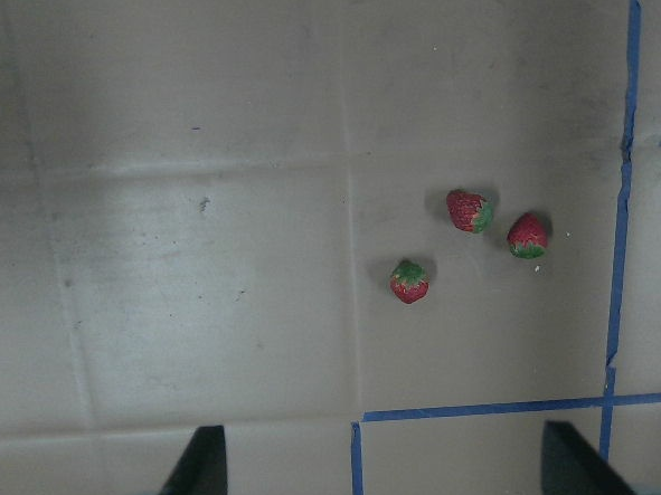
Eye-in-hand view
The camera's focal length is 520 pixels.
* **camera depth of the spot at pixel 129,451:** 19 inches
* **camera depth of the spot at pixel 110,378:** 18 inches
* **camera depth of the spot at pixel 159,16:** 16 inches
